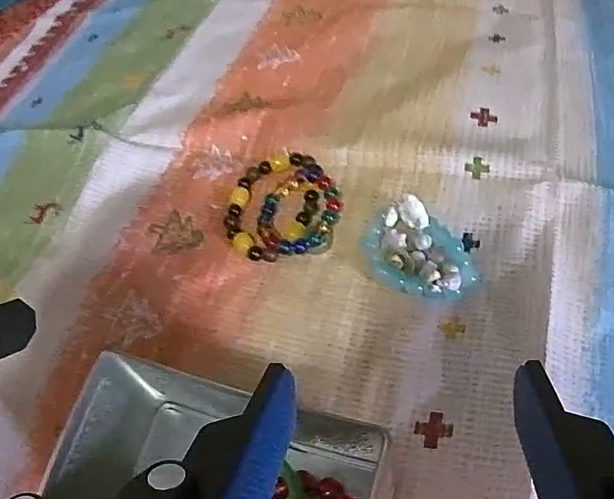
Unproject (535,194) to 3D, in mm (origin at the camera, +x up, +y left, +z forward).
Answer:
(35, -142, 302)

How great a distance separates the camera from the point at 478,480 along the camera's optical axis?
8.63 inches

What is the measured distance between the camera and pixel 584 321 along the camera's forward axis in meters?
0.26

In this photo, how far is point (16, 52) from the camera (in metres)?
0.61

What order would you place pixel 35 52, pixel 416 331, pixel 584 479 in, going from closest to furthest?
pixel 584 479 < pixel 416 331 < pixel 35 52

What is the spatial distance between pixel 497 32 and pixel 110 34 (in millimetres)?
436

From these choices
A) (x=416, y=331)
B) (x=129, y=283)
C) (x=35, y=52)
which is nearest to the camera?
(x=416, y=331)

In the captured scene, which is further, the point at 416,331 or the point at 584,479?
the point at 416,331

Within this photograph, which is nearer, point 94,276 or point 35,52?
point 94,276

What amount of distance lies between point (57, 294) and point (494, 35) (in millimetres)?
417

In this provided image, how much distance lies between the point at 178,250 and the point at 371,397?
0.533ft

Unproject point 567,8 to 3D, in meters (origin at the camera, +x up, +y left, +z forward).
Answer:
(0.247, -0.251, 0.435)

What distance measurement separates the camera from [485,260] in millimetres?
293

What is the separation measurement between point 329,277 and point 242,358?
0.07 m

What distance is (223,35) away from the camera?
48.8cm

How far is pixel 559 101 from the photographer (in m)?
0.35

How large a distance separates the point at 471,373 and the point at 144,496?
210 millimetres

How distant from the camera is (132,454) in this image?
9.95 inches

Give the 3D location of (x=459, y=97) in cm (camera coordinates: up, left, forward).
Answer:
(11.6, -11.3, 37.2)

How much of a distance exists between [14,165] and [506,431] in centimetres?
46.7

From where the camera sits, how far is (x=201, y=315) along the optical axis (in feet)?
1.02

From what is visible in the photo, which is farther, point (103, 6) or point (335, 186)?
point (103, 6)

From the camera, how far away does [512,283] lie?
10.98 inches
